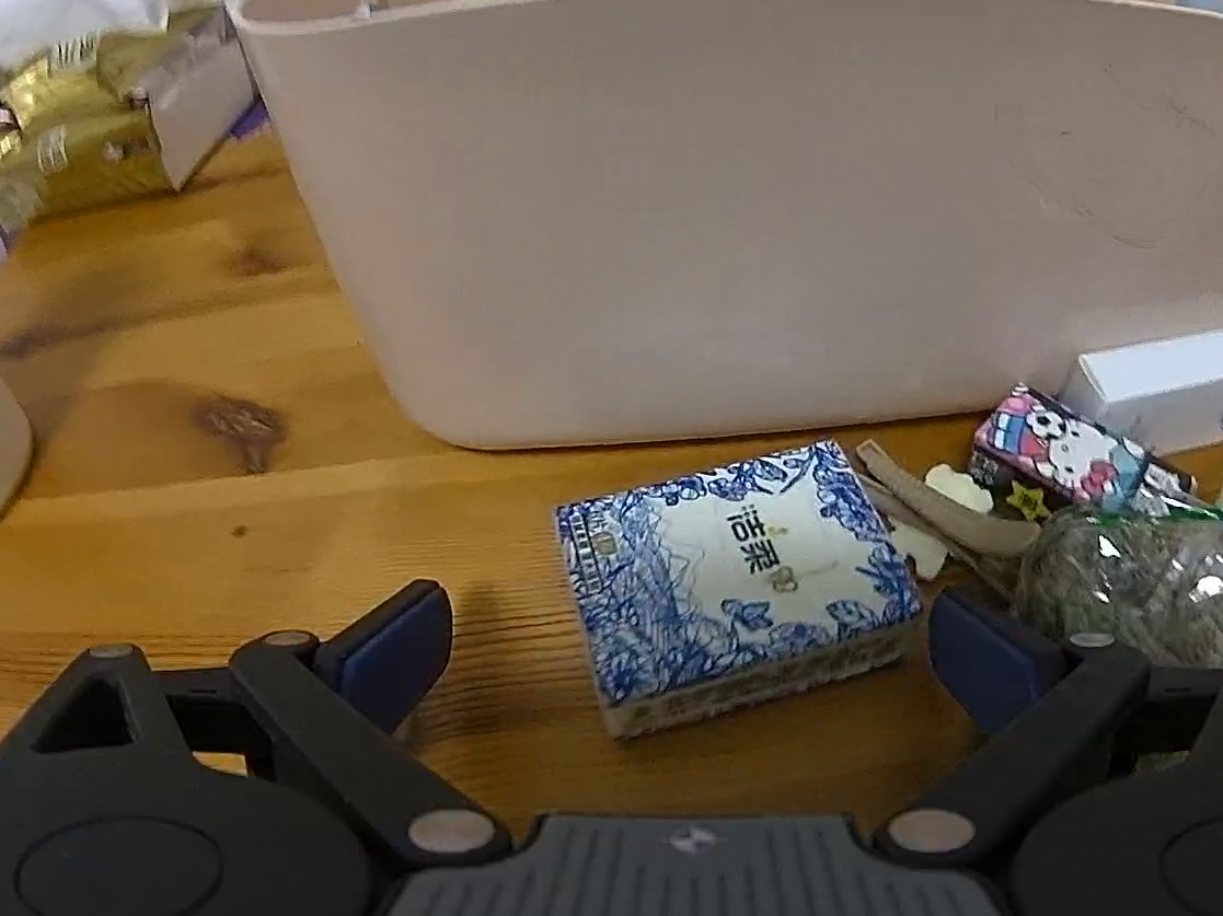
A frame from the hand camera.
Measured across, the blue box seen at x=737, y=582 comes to 62 mm.
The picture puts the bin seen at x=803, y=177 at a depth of 137 mm.
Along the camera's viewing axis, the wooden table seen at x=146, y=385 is 226 mm out.
